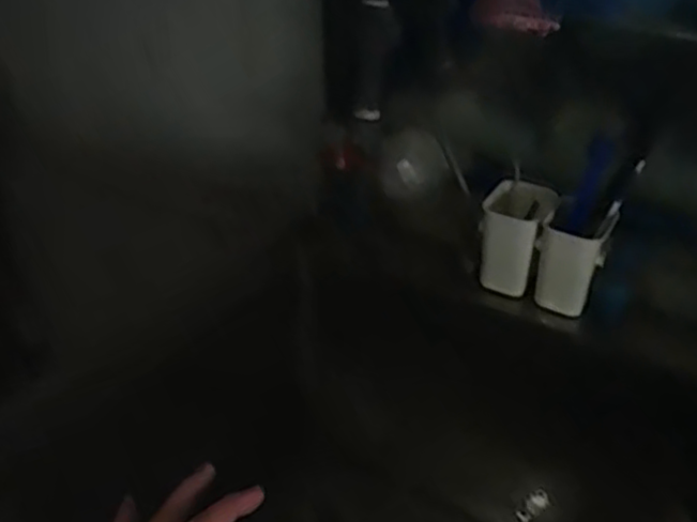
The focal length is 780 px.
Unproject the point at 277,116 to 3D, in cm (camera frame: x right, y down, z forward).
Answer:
(-11.2, -23.0, 124.1)

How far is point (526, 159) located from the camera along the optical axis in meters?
1.01

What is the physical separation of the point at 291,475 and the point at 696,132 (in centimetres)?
73.7

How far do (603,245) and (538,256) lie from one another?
7.4 cm

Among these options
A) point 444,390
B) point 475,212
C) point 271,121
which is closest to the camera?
point 475,212

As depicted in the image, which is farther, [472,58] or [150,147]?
[150,147]

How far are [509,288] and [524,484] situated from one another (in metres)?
0.32

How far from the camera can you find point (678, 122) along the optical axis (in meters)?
0.97

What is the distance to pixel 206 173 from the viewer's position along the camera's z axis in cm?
137.4

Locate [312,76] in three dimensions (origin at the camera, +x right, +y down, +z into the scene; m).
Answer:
(-0.054, -0.275, 1.167)

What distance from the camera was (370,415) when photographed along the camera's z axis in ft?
3.71

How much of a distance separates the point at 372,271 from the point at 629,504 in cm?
46.1

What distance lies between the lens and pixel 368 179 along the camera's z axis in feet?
3.33

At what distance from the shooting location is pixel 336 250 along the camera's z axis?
3.485 ft

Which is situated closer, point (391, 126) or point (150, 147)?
point (391, 126)

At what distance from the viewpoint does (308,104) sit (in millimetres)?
1213

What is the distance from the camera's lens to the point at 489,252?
3.102 ft

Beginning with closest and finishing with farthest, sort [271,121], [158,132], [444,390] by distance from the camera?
[444,390] < [271,121] < [158,132]

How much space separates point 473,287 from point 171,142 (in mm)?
665

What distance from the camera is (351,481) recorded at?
3.811 feet

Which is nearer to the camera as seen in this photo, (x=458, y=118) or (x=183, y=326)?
(x=458, y=118)

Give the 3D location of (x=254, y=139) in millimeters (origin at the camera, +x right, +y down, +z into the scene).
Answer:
(-157, -202, 1302)

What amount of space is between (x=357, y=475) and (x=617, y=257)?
1.688 feet
